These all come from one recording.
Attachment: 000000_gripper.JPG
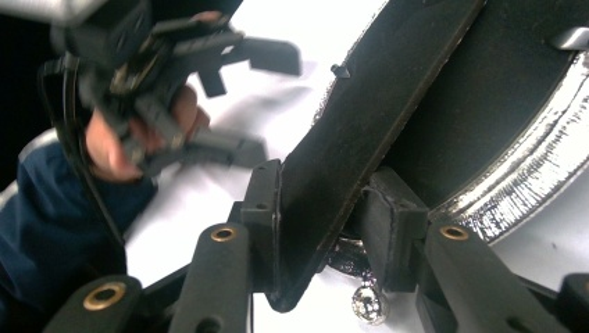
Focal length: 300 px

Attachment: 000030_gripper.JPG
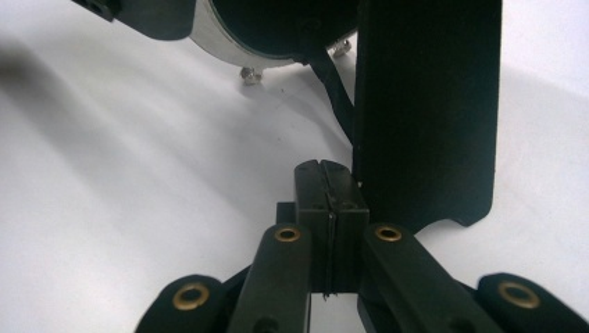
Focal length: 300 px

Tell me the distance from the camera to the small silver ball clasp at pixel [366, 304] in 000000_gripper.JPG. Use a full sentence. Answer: The small silver ball clasp at pixel [366, 304] in 000000_gripper.JPG sits 4.0 in from the camera.
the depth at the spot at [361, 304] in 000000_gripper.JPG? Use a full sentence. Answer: The camera is separated from the spot at [361, 304] in 000000_gripper.JPG by 4.0 in.
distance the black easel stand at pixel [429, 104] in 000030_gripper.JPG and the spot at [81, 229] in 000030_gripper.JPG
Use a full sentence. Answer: The segment joining the black easel stand at pixel [429, 104] in 000030_gripper.JPG and the spot at [81, 229] in 000030_gripper.JPG has a length of 5.6 in.
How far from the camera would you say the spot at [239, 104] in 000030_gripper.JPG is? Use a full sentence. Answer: As far as I can tell, the spot at [239, 104] in 000030_gripper.JPG is 6.3 in from the camera.
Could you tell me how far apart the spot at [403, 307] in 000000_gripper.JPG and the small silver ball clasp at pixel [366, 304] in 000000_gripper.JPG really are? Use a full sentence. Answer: Measured in 3D, the distance from the spot at [403, 307] in 000000_gripper.JPG to the small silver ball clasp at pixel [366, 304] in 000000_gripper.JPG is 0.5 in.
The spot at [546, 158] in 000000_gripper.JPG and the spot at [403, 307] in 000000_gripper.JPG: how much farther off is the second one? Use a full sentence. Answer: Depth-wise, the spot at [403, 307] in 000000_gripper.JPG exceeds the spot at [546, 158] in 000000_gripper.JPG by 0.8 in.
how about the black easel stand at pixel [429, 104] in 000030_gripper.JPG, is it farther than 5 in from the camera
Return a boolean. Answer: False
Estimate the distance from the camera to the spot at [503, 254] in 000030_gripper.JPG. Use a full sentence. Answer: The camera is separated from the spot at [503, 254] in 000030_gripper.JPG by 4.7 in.
